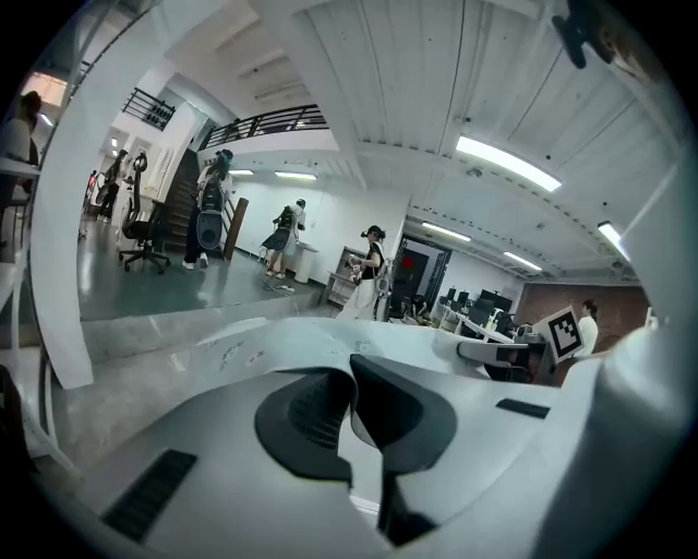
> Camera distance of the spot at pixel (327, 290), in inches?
134.6 in.
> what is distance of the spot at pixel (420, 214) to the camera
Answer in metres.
3.894 m.
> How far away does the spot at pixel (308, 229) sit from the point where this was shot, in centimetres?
381.5 cm.
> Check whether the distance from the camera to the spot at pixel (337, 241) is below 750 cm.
Yes.
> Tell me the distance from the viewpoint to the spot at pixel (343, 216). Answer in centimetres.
360.4 cm.
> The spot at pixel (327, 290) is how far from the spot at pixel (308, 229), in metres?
1.569 m.
